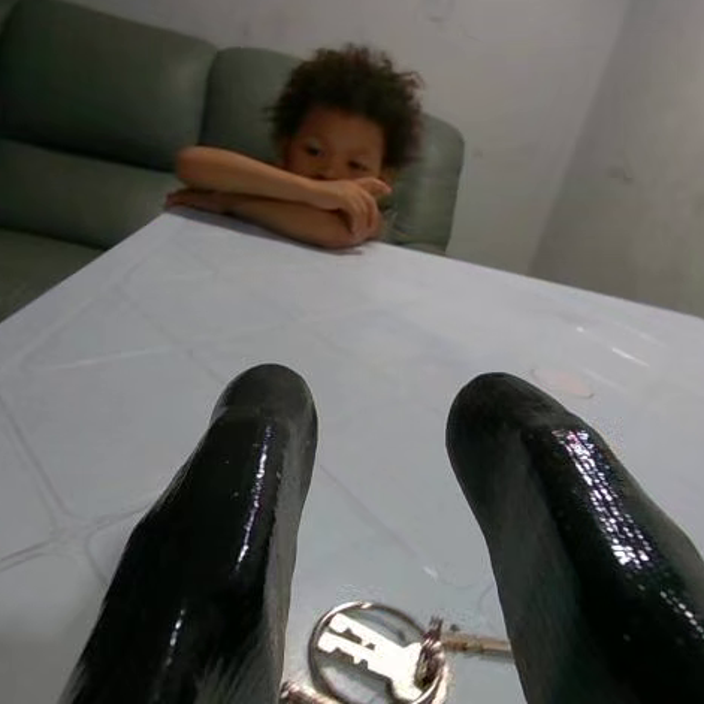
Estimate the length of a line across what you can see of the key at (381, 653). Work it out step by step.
True size: about 3.3 cm
Edges: (330, 620), (415, 675)
Apparent size = sqrt((415 - 330)^2 + (675 - 620)^2) = 101 px
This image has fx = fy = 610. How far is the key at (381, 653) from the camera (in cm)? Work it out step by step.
Distance from the camera = focal length * true size / apparent size = 610 * 3.3 / 101 = 19.9 cm
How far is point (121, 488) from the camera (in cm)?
24.7
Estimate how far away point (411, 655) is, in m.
0.20
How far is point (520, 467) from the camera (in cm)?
7.7
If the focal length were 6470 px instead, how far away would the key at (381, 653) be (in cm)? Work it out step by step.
Distance from the camera = focal length * true size / apparent size = 6470 * 3.3 / 101 = 211.4 cm
